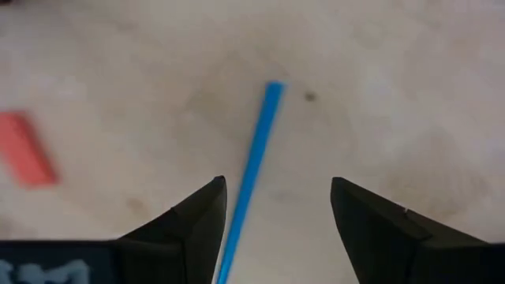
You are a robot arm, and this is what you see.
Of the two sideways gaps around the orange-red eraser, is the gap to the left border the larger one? no
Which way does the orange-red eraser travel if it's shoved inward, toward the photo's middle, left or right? right
